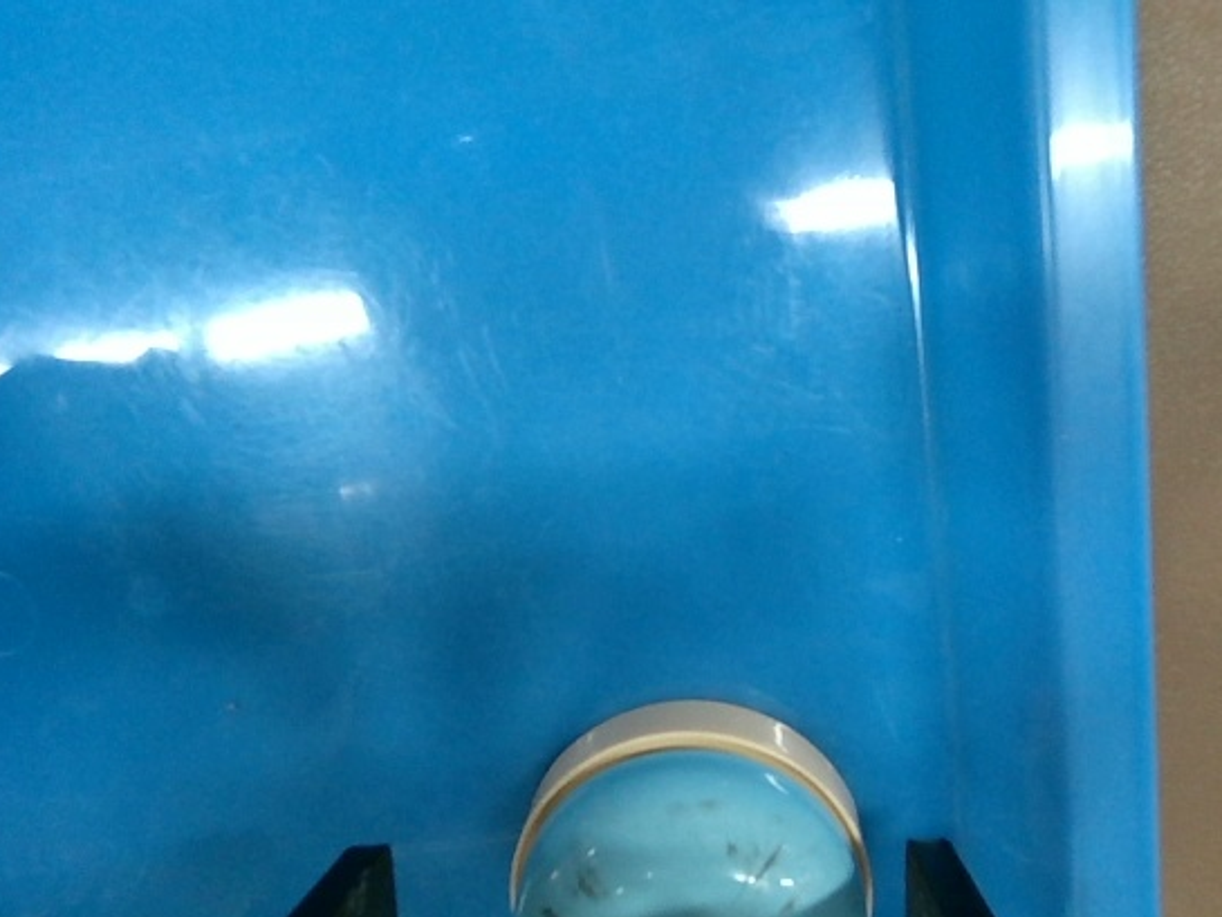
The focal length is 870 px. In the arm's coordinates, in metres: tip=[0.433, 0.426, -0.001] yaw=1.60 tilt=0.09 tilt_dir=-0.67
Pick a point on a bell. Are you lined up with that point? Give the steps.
Bell: pixel (689, 886)
Going straight down, the gripper lands at: (649, 857)
Offset right in the picture ≈ 0.009 m
Offset up in the picture ≈ 0.015 m (as if seen from straight overhead; perspective puts the point's pixel below the landing spot)
Picture right, in the arm's axes = (cos(yaw), sin(yaw)) = (cos(1.60), sin(1.60)) = (-0.029, 1.000)
Picture up, in the arm's axes = (-sin(yaw), cos(yaw)) = (-1.000, -0.029)
Move = offset right * picture right + offset up * picture up = 0.009 * (-0.029, 1.000) + 0.015 * (-1.000, -0.029) = (-0.015, 0.009) m
Target = tip + move = (0.433, 0.426) + (-0.015, 0.009) = (0.418, 0.435) m
Distance to move = sqrt((-0.015)^2 + 0.009^2) = 0.017 m
Lined up (within 0.02 m)? 0.017 < 0.02, so yes
